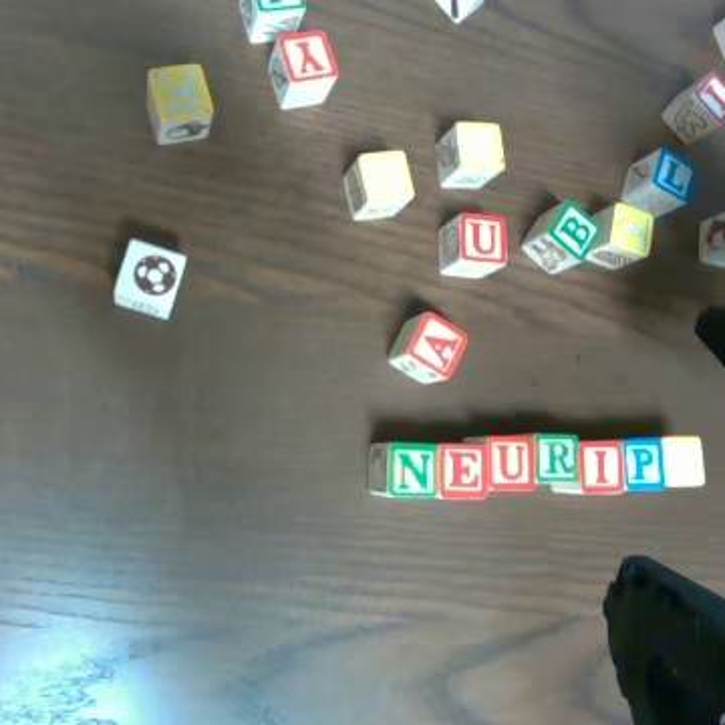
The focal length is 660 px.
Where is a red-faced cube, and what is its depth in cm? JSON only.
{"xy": [476, 232], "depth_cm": 38.9}
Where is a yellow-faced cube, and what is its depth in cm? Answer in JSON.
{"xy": [377, 180], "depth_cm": 37.8}
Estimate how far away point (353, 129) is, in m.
0.413
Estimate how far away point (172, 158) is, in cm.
38.2
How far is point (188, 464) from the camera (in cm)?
35.9
